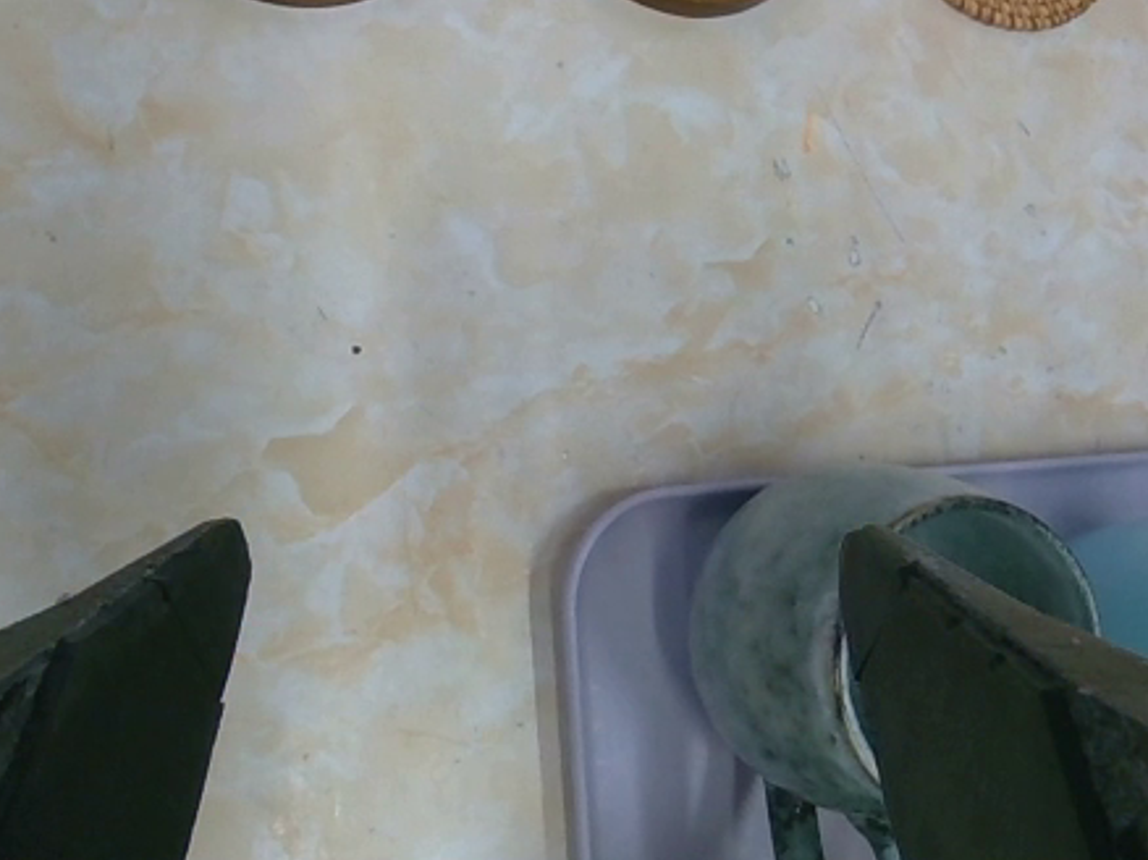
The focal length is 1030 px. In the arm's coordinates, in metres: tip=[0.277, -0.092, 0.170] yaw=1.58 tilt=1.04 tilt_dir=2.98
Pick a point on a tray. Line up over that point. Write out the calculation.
Tray: at (630, 732)
Going straight down, the gripper lands at: (401, 558)
Gap right in the image ≈ 0.071 m
Gap up in the image ≈ -0.052 m
Image right, in the arm's axes = (cos(yaw), sin(yaw)) = (cos(1.58), sin(1.58)) = (-0.009, 1.000)
Image up, in the arm's axes = (-sin(yaw), cos(yaw)) = (-1.000, -0.009)
Move = gap right × image right + gap up × image up = 0.071 × (-0.009, 1.000) + (-0.052) × (-1.000, -0.009) = (0.051, 0.071) m
Goal = tip + move = (0.277, -0.092) + (0.051, 0.071) = (0.328, -0.021) m
Distance to move = √(0.051² + 0.071²) = 0.087 m
Lined up to begin with (within 0.02 m)? 0.087 ≥ 0.02, so no
